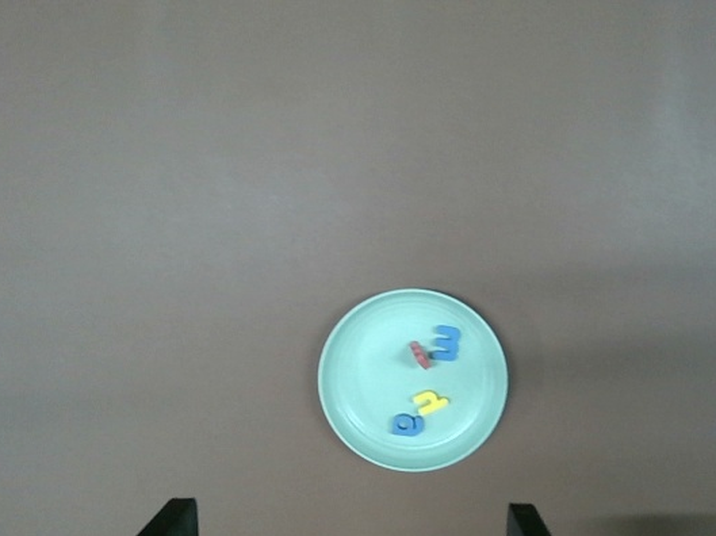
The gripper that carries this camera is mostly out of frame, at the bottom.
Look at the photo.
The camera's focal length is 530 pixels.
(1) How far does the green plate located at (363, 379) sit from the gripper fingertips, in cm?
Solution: roughly 41.9 cm
